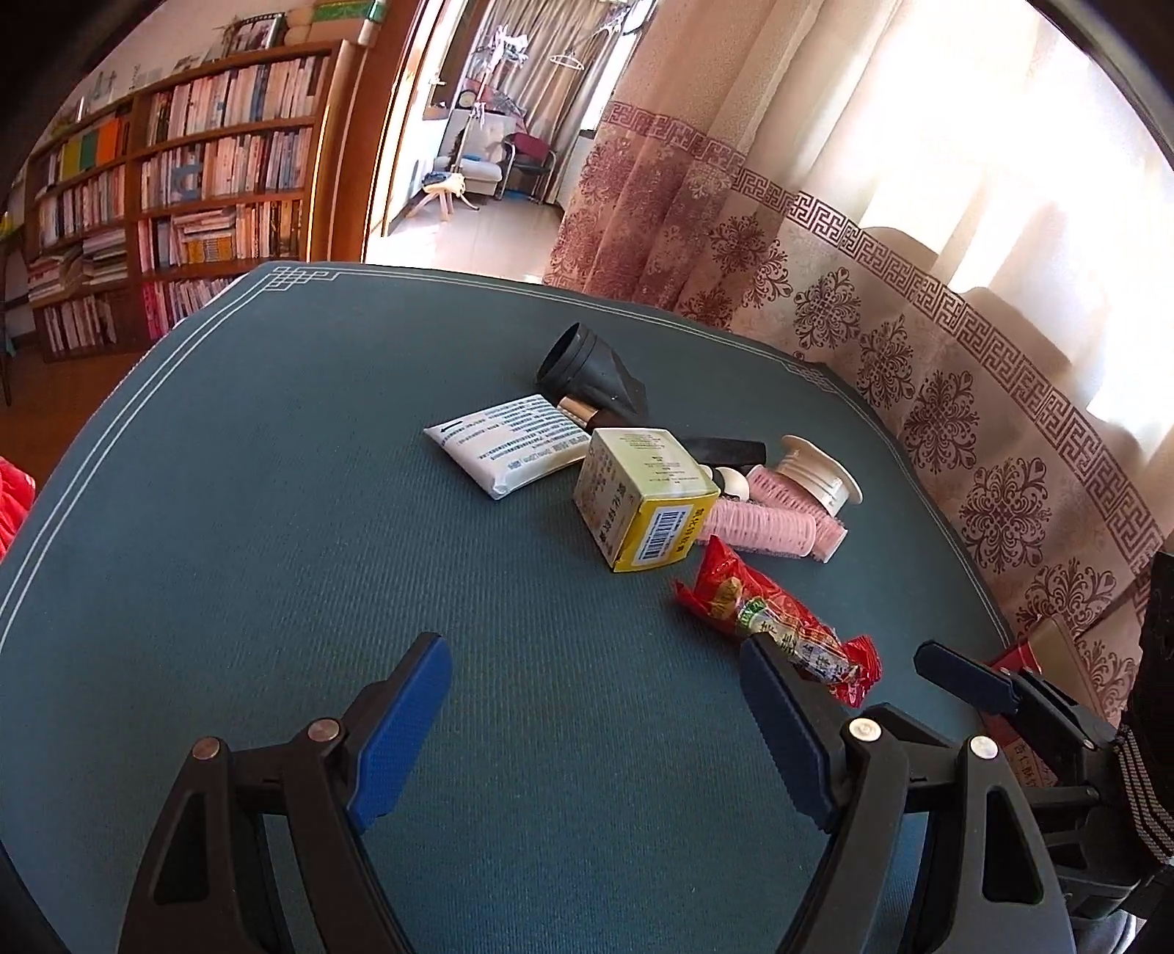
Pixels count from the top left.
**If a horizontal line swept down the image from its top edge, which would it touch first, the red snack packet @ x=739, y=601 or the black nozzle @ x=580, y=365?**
the black nozzle

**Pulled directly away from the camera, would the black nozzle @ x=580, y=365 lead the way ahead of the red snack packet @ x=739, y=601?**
yes

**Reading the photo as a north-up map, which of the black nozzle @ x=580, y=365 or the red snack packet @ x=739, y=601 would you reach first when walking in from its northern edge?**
the black nozzle

